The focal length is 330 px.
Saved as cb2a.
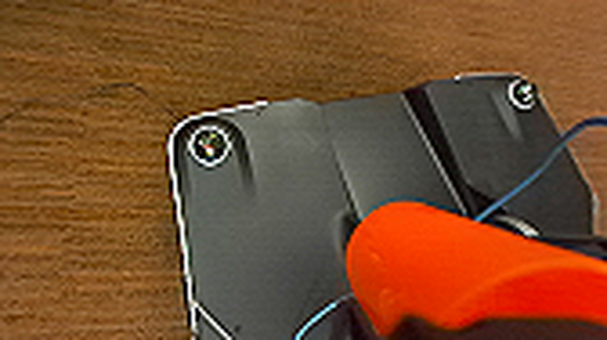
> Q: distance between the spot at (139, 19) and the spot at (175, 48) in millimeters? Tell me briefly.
Estimated: 131 millimetres.
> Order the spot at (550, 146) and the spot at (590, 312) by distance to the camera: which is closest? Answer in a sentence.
The nearer one is the spot at (590, 312).
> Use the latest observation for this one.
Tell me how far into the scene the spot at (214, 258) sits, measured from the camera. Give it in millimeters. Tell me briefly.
Estimated at 398 millimetres.
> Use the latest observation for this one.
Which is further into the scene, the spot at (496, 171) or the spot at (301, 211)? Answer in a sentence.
That's the spot at (496, 171).
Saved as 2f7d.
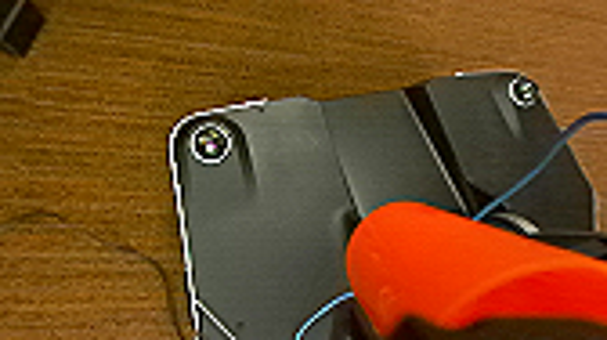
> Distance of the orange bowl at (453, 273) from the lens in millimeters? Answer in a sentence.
The depth is 107 millimetres.
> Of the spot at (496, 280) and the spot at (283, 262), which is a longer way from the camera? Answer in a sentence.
That's the spot at (283, 262).
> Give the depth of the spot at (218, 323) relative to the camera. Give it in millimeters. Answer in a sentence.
The spot at (218, 323) sits about 371 millimetres away.
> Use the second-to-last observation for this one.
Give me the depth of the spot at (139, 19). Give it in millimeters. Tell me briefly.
Estimated at 643 millimetres.
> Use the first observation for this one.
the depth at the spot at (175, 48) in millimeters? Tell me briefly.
About 589 millimetres from the camera.
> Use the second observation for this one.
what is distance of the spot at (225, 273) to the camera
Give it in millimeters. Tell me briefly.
Around 394 millimetres.
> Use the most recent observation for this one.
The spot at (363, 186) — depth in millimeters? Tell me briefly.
About 498 millimetres.
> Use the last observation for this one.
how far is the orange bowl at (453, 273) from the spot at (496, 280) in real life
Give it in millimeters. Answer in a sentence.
I'd say 14 millimetres.
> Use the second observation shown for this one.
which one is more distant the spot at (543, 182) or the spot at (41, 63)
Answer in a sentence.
I think the spot at (41, 63).
